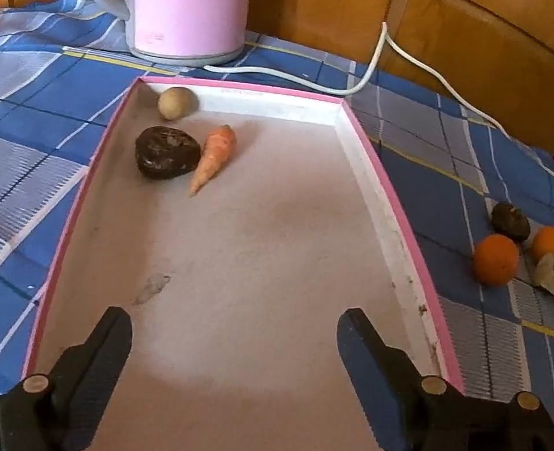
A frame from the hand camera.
Query: What's the distance between pixel (161, 314) and pixel (393, 32)?
A) 24.9 cm
B) 96.9 cm
C) 49.1 cm
Result: C
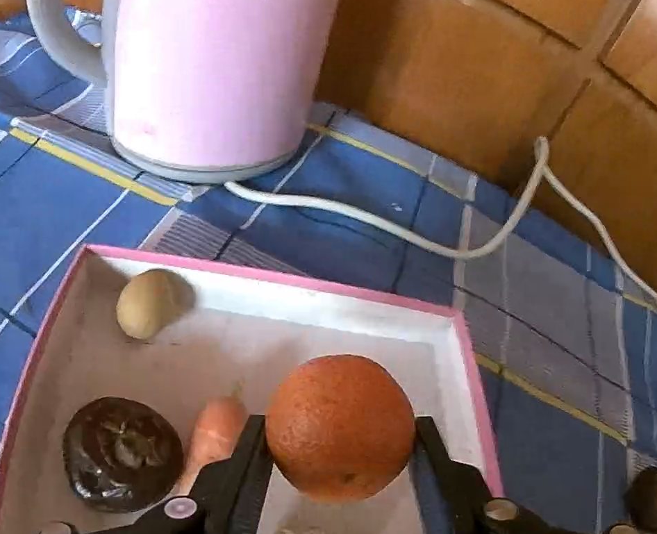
Query: What's the distance between pixel (471, 353) and pixel (371, 253)?
A) 13.5 cm
B) 4.4 cm
C) 6.4 cm
D) 9.3 cm
Result: D
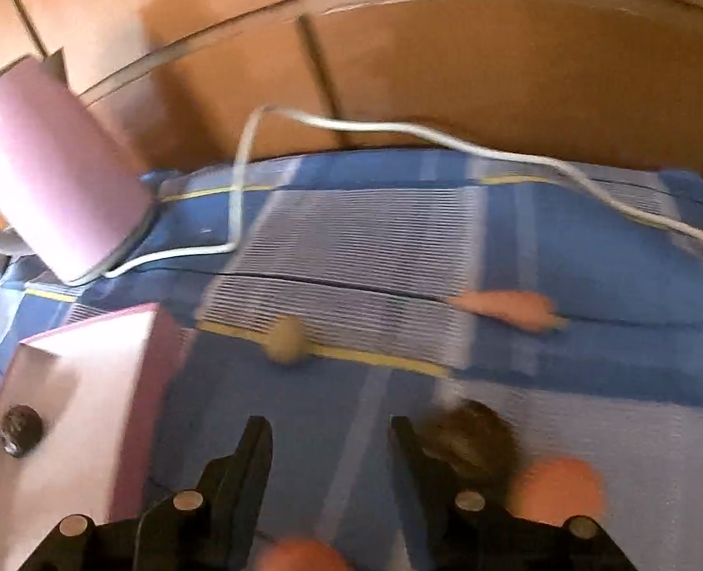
Query: What's the distance between pixel (625, 515) and pixel (608, 457)?
A) 4.8 cm
B) 3.1 cm
C) 7.4 cm
Result: B
